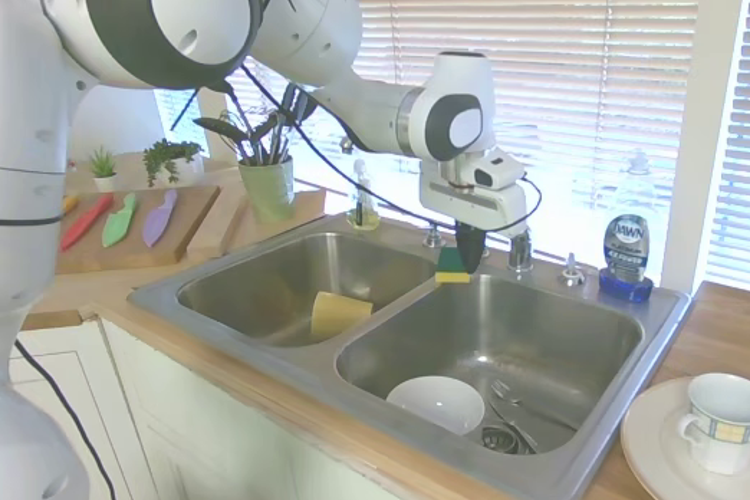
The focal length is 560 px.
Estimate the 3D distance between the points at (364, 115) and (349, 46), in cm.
20.6
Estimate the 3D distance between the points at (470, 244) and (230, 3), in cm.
57.7
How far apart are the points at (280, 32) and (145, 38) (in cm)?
16.0
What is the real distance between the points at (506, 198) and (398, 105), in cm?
19.6
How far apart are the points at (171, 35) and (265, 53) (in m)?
0.163
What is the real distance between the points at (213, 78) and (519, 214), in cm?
50.2
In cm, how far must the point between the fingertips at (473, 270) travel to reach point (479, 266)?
1.3
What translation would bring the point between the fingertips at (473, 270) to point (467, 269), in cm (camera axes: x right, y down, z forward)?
-1.0, -0.2, -1.0
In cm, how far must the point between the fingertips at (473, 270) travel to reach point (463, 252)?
4.0
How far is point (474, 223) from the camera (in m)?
0.860
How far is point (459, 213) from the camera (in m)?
0.876
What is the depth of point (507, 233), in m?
0.816
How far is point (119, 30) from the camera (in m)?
0.334
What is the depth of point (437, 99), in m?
0.691
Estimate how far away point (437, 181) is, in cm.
88.7
